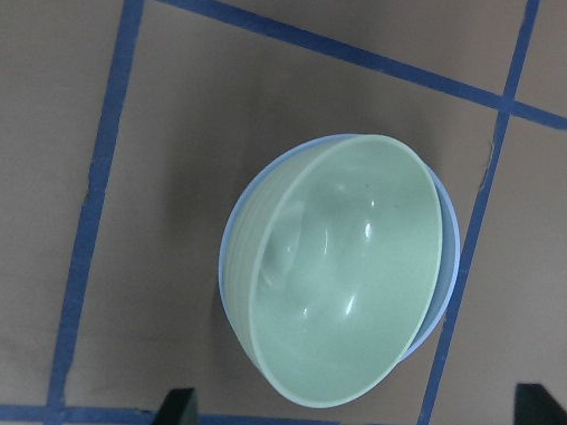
Depth to the point at (118, 302), please. Roughly is fine.
about 30 centimeters
Give me the range from the camera to the point at (154, 10). Roughly is fine.
about 28 centimeters
Is the gap between the camera and the point at (263, 51) smaller than 50 centimeters?
yes
The point at (154, 10) from the point at (70, 47), distance? Roughly is fine.
about 5 centimeters
Give me the depth of the point at (109, 61). Roughly is fine.
about 28 centimeters
How long would a straight line from the point at (118, 302) to the point at (164, 42) be? Roughly is fine.
about 15 centimeters
